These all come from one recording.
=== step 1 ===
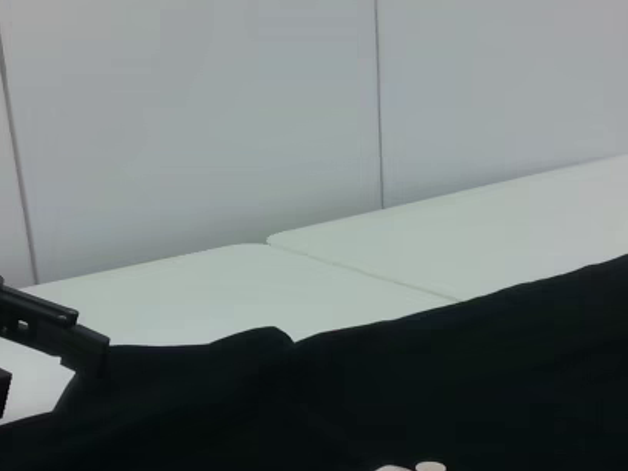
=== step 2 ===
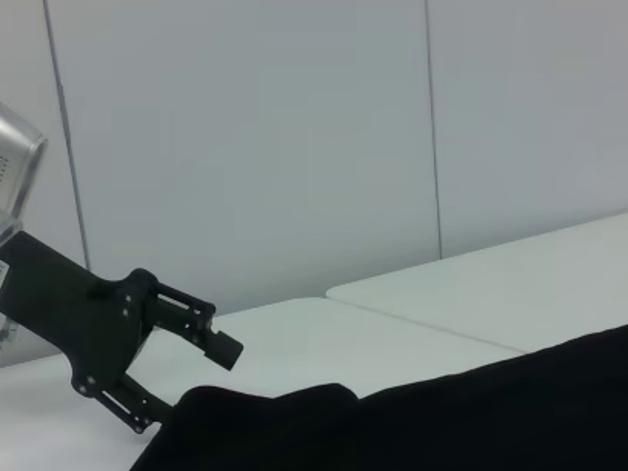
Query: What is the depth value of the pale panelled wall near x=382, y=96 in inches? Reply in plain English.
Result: About 39.2 inches from the camera.
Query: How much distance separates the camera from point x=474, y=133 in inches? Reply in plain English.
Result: The camera is 41.5 inches from point x=474, y=133.
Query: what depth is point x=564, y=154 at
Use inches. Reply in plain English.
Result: Close to 43.7 inches.
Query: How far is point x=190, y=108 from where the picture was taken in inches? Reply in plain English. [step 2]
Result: 35.6 inches or so.
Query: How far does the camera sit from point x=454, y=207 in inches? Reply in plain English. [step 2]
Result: 41.6 inches, roughly.
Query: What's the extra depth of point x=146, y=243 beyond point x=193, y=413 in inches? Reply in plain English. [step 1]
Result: Around 16.9 inches, I think.
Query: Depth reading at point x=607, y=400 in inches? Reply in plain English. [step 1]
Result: Its depth is about 19.7 inches.
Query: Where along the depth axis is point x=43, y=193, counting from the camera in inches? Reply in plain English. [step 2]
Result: Roughly 33.5 inches from the viewpoint.
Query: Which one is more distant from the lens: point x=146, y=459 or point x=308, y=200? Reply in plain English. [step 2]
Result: It's point x=308, y=200.
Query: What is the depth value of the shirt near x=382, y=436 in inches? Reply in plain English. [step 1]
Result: Depth: 18.5 inches.
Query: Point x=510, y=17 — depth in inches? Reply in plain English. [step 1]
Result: Approximately 42.9 inches.
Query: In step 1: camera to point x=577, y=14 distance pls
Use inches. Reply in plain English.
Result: Roughly 44.7 inches.
